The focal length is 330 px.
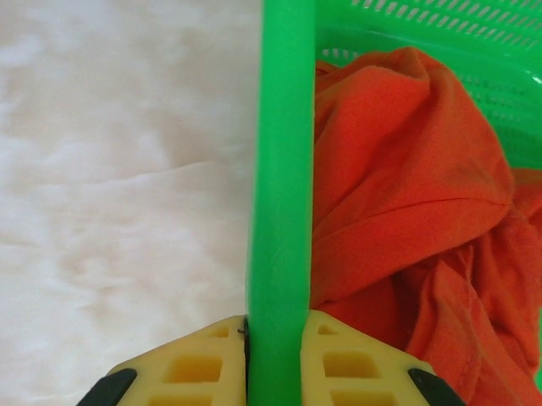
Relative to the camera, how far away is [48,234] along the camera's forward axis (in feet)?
0.569

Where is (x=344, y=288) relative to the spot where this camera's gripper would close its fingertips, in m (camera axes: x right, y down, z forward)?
(0.025, -0.006, 0.024)

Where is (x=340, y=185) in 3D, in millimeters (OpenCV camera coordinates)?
(27, -8, 131)

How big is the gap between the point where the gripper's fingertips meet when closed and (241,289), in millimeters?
97

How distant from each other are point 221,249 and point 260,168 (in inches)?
4.43

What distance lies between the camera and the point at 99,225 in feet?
0.586

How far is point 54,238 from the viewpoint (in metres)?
0.174

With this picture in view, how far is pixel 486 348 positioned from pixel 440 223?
53 millimetres

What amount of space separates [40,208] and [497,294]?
22.8cm

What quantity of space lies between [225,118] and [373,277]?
128mm

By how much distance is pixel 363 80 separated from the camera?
134 millimetres

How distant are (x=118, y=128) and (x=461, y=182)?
0.574 feet

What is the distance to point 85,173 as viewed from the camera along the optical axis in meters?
0.181

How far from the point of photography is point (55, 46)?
18.6 centimetres

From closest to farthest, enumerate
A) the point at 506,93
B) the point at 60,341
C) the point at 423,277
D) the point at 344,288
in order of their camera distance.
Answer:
the point at 344,288 → the point at 423,277 → the point at 60,341 → the point at 506,93

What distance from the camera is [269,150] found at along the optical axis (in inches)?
3.36

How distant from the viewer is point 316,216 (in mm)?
130

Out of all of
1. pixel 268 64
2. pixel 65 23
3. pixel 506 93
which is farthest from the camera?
pixel 506 93

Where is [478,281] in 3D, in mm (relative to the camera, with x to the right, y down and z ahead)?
(95, 34, 151)

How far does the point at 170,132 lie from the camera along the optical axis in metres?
0.192

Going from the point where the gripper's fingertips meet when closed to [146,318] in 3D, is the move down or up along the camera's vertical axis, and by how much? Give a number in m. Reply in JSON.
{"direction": "down", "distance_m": 0.025}

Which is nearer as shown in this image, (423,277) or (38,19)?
(423,277)

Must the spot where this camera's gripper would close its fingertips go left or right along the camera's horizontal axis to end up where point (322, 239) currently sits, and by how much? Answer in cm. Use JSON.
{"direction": "right", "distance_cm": 1.8}

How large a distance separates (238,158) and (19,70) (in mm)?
128

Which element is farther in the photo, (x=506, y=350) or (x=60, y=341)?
(x=60, y=341)

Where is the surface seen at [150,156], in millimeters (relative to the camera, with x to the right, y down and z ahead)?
(-68, -29, 188)

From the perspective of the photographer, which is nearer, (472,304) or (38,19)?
(472,304)
